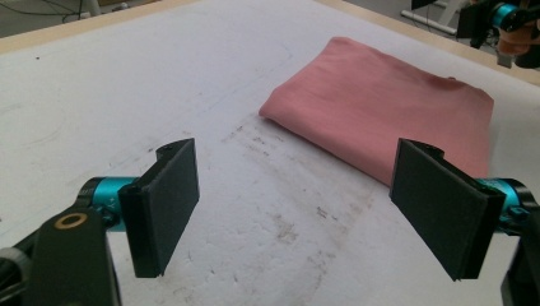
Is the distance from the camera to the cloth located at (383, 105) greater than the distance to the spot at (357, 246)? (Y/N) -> Y
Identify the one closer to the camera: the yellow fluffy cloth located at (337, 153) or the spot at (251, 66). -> no yellow fluffy cloth visible
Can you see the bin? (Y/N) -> N
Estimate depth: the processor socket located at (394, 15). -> no processor socket in this image
